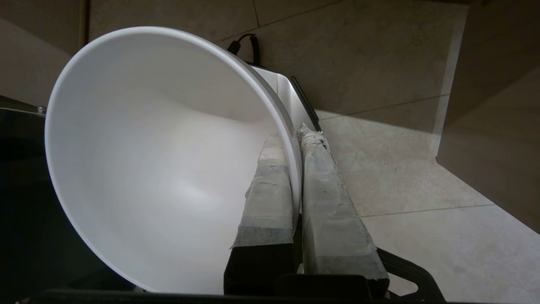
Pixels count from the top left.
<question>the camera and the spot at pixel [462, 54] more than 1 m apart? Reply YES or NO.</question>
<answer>NO</answer>
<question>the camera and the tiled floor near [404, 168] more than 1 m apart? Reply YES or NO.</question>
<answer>NO</answer>
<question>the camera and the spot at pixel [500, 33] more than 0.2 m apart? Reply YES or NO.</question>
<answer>YES</answer>
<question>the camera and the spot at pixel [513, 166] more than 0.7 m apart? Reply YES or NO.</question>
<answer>NO</answer>
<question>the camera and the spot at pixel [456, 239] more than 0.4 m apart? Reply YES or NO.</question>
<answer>YES</answer>
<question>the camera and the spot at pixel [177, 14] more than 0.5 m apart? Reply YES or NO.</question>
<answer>YES</answer>
